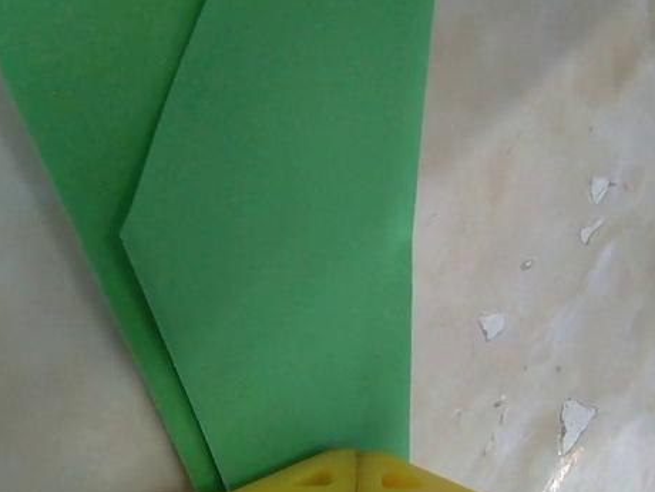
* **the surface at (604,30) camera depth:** 5.1 in
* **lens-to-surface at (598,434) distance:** 5.5 in
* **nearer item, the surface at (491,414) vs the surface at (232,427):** the surface at (232,427)
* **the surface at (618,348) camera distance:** 5.6 in
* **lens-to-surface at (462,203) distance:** 4.2 in
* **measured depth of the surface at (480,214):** 4.3 in
